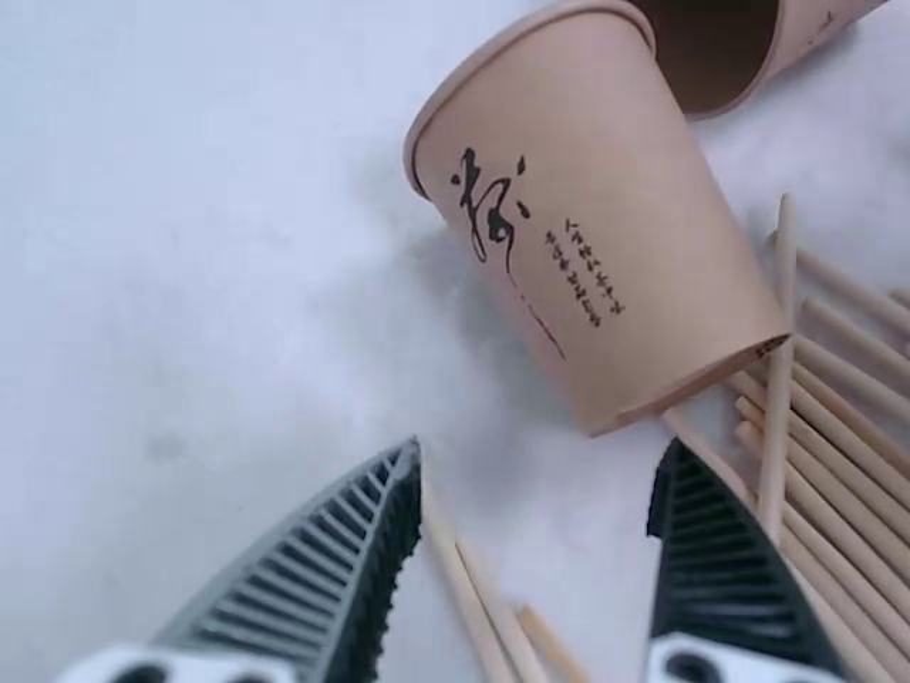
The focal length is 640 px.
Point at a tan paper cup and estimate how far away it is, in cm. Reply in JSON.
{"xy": [558, 157], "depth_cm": 12.9}
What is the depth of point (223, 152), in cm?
21.2
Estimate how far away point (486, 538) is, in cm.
15.6
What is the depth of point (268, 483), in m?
0.166
